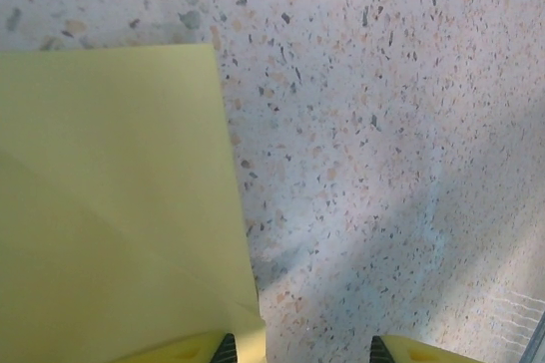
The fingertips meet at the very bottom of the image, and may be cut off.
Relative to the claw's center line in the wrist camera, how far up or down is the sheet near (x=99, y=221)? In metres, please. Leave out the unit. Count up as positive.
0.039

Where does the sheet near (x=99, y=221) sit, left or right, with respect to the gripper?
left

